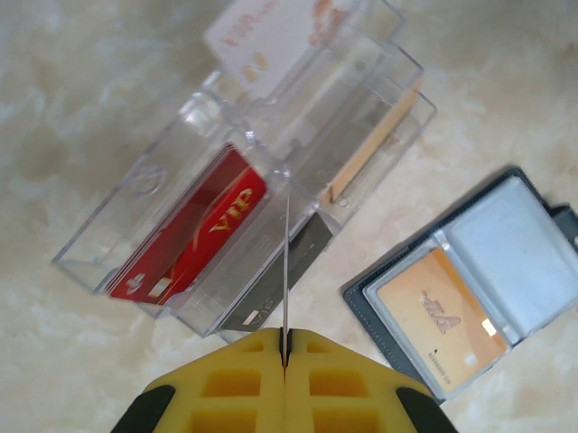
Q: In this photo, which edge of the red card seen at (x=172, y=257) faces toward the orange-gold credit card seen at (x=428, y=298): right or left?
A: Right
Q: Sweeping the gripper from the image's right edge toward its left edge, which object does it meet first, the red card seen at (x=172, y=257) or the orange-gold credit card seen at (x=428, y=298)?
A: The orange-gold credit card
